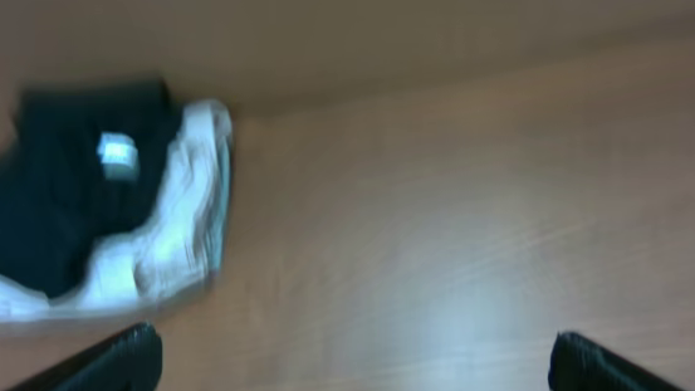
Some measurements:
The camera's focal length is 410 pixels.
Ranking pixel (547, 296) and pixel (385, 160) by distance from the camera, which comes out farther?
Pixel (385, 160).
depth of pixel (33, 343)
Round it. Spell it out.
Forty-eight centimetres.
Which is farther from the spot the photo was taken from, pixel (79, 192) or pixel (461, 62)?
Pixel (461, 62).
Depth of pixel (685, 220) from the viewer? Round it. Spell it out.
Forty-six centimetres.
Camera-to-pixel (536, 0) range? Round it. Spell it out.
Forty-nine centimetres.
